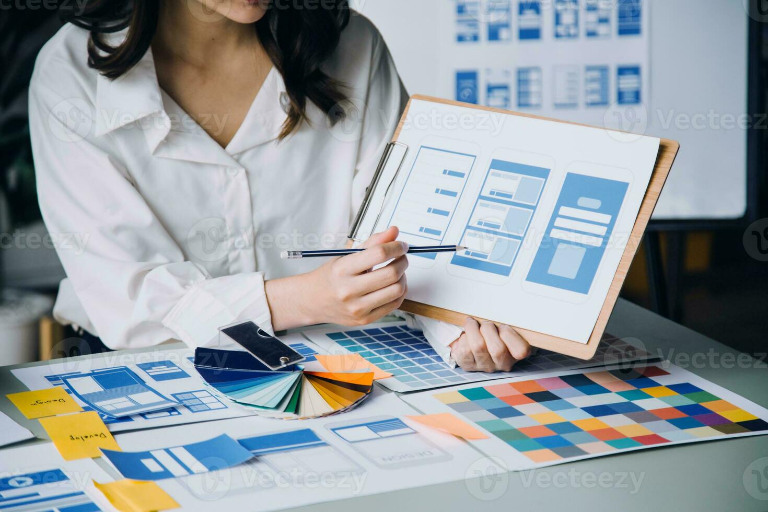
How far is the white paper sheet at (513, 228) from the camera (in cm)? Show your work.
Edges: (375, 180), (629, 243)
Real span ≈ 25.5 cm
Span in pixels = √((629 - 375)² + (243 - 180)²) = 262 px
Focal length ≈ 1910 px
Distance from the camera = focal length × real span / span in pixels = 1910 × 25.5 / 262 = 185.9 cm
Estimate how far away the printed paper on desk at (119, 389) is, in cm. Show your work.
Edges: (61, 378), (178, 405)
Real span ≈ 11.0 cm
Span in pixels = √((178 - 61)² + (405 - 378)²) = 120 px
Distance from the camera = focal length × real span / span in pixels = 1910 × 11.0 / 120 = 175.1 cm
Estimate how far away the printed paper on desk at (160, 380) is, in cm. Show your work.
Edges: (12, 370), (254, 415)
Real span ≈ 23.2 cm
Span in pixels = √((254 - 12)² + (415 - 370)²) = 246 px
Distance from the camera = focal length × real span / span in pixels = 1910 × 23.2 / 246 = 180.1 cm
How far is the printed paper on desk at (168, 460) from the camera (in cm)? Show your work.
Edges: (114, 467), (249, 450)
Real span ≈ 11.8 cm
Span in pixels = √((249 - 114)² + (467 - 450)²) = 136 px
Distance from the camera = focal length × real span / span in pixels = 1910 × 11.8 / 136 = 165.7 cm
